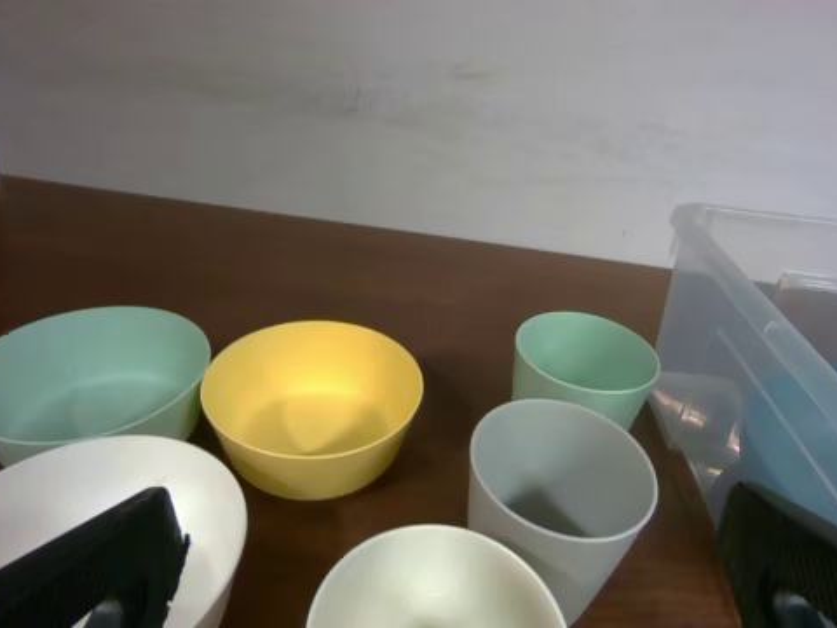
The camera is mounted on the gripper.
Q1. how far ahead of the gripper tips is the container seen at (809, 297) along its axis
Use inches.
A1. Close to 11.4 inches.

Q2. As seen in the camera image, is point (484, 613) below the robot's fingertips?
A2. Yes.

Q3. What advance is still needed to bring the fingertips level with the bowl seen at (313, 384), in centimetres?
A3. Something like 24.1 centimetres.

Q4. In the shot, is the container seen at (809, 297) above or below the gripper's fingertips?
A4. In the shot, the container seen at (809, 297) is above the gripper's fingertips.

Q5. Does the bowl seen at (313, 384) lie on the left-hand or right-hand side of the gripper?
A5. Easy: left.

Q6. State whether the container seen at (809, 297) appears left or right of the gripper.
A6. I'm going with right.

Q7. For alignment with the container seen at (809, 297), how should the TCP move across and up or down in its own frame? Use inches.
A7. Move the gripper 9.7 inches right and 3.5 inches down.

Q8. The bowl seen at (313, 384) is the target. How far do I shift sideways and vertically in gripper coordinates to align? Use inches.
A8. In the gripper's frame, pointing the fingers straight at the bowl seen at (313, 384) calls for a shift of 3.7 inches left and 5.1 inches down.

